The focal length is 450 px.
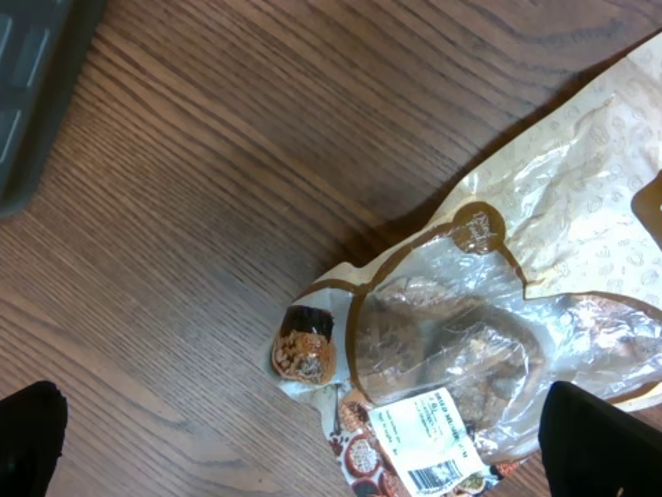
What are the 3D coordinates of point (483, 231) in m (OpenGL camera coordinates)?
(0.066, 0.007, -0.200)

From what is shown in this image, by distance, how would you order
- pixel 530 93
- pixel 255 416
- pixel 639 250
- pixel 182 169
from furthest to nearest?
pixel 255 416 → pixel 182 169 → pixel 530 93 → pixel 639 250

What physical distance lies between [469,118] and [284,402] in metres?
0.176

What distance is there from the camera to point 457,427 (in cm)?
21.1

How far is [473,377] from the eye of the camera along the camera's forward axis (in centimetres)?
20.6

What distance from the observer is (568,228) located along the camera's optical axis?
0.188 meters

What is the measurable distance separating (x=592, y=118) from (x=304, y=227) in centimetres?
13.2

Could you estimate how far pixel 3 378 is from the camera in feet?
0.896

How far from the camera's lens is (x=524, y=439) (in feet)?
0.701

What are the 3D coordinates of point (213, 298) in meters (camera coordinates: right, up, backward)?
(-0.065, -0.028, -0.243)

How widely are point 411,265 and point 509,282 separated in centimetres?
4.2

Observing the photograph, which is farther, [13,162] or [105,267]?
[105,267]

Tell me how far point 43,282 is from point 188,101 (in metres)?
0.141

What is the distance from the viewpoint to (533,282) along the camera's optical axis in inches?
7.69

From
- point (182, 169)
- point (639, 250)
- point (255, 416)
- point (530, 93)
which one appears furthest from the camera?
point (255, 416)

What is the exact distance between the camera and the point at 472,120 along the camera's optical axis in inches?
8.22

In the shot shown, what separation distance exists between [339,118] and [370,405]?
137mm

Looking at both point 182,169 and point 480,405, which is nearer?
point 480,405

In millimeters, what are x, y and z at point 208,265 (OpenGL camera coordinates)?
(-67, -9, -239)

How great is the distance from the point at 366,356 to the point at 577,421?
0.408ft

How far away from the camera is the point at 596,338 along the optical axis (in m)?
0.197

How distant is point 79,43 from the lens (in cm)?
21.0

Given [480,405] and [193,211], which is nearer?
[480,405]
